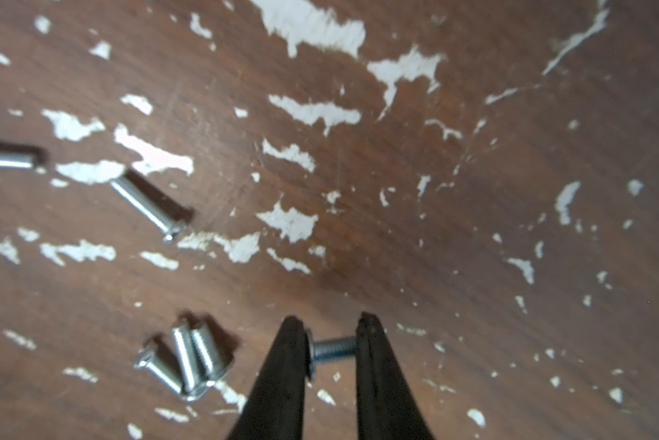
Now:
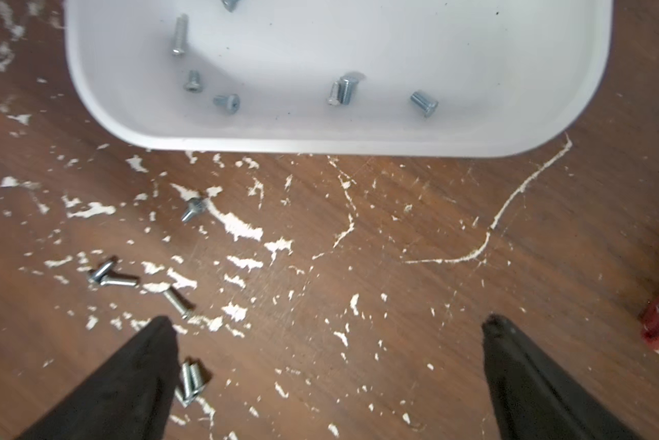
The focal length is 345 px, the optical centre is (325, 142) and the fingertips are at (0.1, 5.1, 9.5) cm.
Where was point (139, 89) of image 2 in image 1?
out of view
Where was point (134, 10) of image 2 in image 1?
out of view
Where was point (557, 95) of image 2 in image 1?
out of view
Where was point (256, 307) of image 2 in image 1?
[338, 212]
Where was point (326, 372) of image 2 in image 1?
[480, 330]
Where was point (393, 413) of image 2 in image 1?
[594, 388]
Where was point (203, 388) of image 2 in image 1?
[223, 368]
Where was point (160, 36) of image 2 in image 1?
out of view
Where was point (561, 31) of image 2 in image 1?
out of view
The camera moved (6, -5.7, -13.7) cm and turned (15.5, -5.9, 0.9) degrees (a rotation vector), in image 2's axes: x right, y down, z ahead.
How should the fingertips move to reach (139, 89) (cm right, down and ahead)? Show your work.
In image 1: out of view, so can't triangulate
Depth by eye ≈ 19.5 cm
Right of the camera ≈ -10.6 cm
Down from the camera ≈ -2.8 cm
From the fingertips = (right, down, depth) - fingertips = (-10.6, -2.8, 19.5) - (0.1, 5.1, 9.5) = (-10.7, -7.9, 10.0) cm
Between the fingers? no
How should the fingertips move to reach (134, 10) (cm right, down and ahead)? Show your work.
In image 1: out of view, so can't triangulate
Depth by eye ≈ 19.4 cm
Right of the camera ≈ -10.8 cm
Down from the camera ≈ -6.9 cm
From the fingertips = (right, down, depth) - fingertips = (-10.8, -6.9, 19.4) - (0.1, 5.1, 9.5) = (-10.9, -12.0, 9.9) cm
Between the fingers? no
